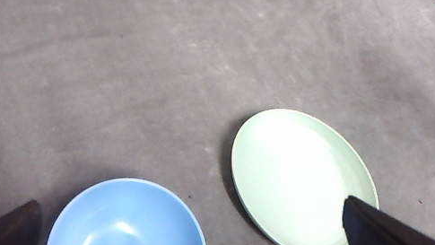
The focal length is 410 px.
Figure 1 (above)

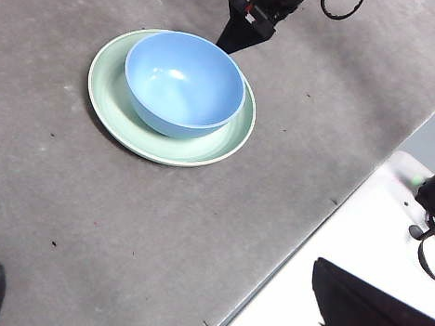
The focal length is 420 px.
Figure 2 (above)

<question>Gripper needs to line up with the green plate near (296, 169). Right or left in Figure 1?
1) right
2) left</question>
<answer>1</answer>
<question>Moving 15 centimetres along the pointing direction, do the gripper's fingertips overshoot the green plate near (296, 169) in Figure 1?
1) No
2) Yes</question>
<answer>1</answer>
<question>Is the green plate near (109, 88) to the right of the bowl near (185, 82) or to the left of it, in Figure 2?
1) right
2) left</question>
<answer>2</answer>
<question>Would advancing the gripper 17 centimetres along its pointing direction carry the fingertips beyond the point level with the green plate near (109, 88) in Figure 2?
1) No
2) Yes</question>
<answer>1</answer>
